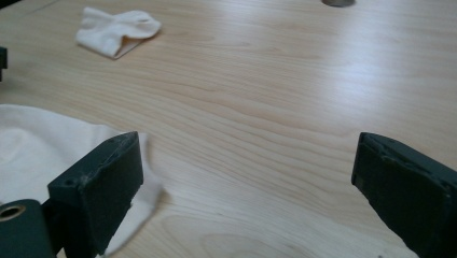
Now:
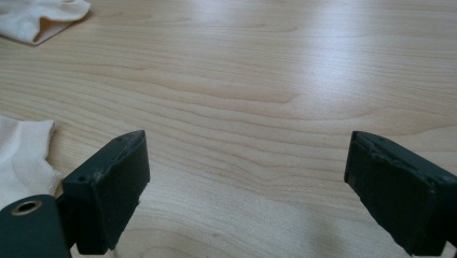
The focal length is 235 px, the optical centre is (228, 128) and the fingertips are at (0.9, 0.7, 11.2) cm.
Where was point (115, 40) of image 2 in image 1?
[184, 60]
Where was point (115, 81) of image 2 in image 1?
[190, 100]
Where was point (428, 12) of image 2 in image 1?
out of view
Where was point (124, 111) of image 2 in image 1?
[202, 129]
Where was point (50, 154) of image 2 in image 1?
[148, 163]
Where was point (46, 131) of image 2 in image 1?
[143, 143]
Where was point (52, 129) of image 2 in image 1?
[146, 141]
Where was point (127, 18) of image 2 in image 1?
[192, 39]
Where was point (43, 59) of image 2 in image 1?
[124, 73]
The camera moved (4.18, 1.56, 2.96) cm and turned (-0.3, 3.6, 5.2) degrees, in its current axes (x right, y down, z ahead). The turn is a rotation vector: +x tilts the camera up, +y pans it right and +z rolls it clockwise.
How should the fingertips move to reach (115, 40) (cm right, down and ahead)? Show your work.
Match in image 1: (184, 60)
Lens distortion: small
With the camera's turn undone = (184, 60) rotated by (0.3, -3.6, -5.2) degrees = (162, 63)
Parallax in x = 162 − 115 = 47 px
Pixels from centre = 162 − 228 = -66 px
Depth = (focal length × move right − pixels from centre × move ahead) / parallax = (235 × 4.18 − (-66) × 2.96) / 47 = (982.3 − (-195.36)) / 47 = 1177.66 / 47 = 25.1 cm
Right of the camera ≈ -12.2 cm
Down from the camera ≈ -9.5 cm
Offset = (right, down, depth) − fingertips = (-12.2, -9.5, 25.1) − (0.9, 0.7, 11.2) = (-13.1, -10.2, 13.9) cm
Is that point where the fingertips would close? no
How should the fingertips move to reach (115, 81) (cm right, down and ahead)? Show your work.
Match in image 1: (190, 100)
Lens distortion: small
With the camera's turn undone = (190, 100) rotated by (0.3, -3.6, -5.2) degrees = (172, 103)
Parallax in x = 172 − 115 = 57 px
Pixels from centre = 172 − 228 = -56 px
Depth = (focal length × move right − pixels from centre × move ahead) / parallax = (235 × 4.18 − (-56) × 2.96) / 57 = (982.3 − (-165.76)) / 57 = 1148.06 / 57 = 20.1 cm
Right of the camera = (x − centre x) × depth / focal length = (115 − 228) × 20.1 / 235 = -9.7 cm
Down from the camera = (y − centre y) × depth / focal length = (81 − 128) × 20.1 / 235 = -4.0 cm
Offset = (right, down, depth) − fingertips = (-9.7, -4.0, 20.1) − (0.9, 0.7, 11.2) = (-10.6, -4.7, 8.9) cm
Is that point where the fingertips would close? no
